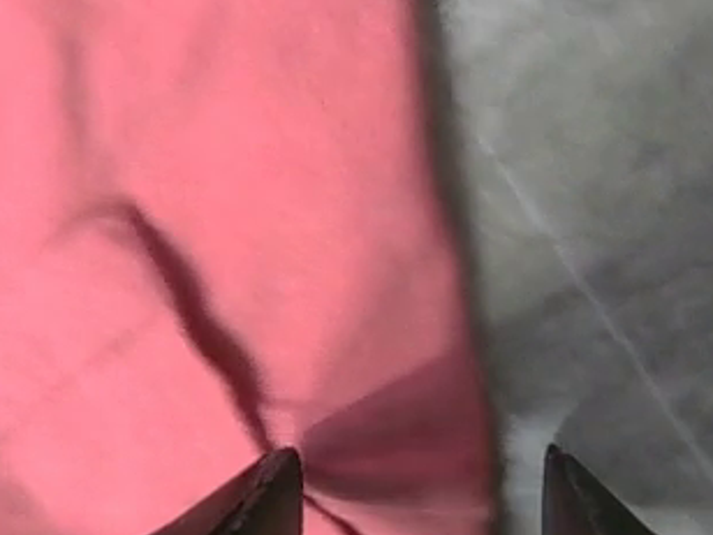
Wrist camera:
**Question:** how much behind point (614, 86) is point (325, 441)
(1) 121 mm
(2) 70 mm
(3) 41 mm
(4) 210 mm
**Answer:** 3

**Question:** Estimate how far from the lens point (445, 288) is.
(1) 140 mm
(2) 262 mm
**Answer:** 1

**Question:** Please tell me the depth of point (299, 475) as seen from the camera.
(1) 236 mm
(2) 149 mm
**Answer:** 2

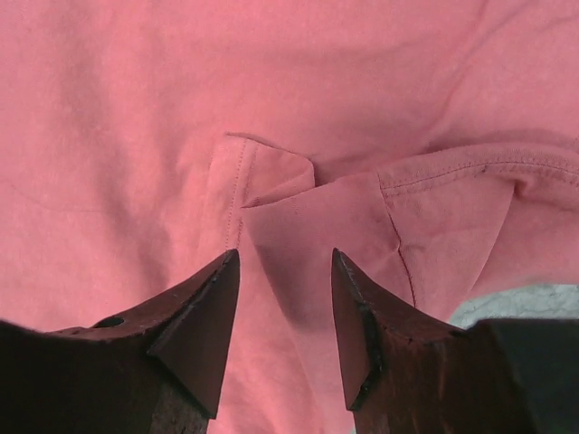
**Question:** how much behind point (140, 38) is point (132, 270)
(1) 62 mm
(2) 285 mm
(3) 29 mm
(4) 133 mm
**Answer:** 3

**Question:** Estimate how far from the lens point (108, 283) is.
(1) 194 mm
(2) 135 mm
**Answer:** 1

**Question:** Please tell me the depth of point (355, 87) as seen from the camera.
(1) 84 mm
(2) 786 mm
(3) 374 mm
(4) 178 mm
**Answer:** 4

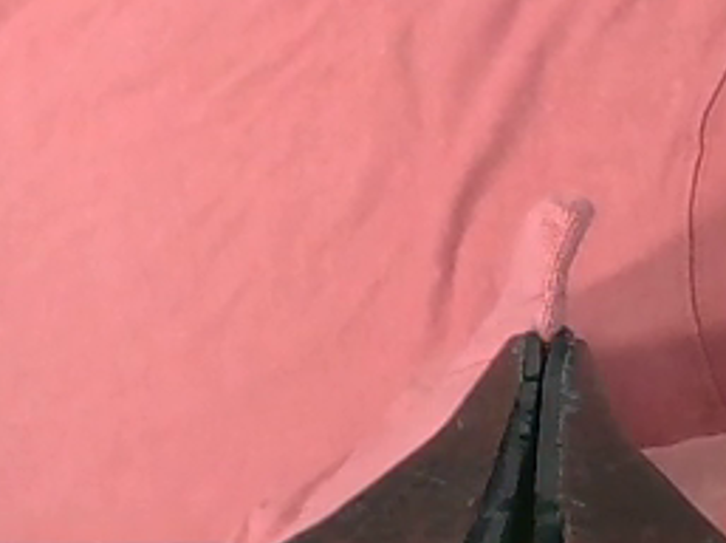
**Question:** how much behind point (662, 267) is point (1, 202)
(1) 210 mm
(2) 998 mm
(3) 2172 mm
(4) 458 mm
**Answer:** 1

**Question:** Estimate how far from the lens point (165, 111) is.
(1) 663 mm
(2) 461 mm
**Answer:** 2

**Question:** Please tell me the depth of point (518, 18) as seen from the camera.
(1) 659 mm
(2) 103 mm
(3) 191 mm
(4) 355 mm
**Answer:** 4

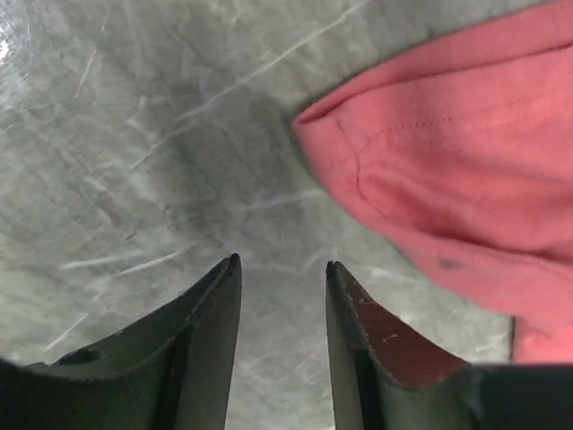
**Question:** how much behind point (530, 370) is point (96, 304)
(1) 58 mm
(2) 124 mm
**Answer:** 2

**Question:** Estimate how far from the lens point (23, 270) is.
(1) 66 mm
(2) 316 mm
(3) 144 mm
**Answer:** 3

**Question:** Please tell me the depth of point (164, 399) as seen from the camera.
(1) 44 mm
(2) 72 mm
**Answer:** 2

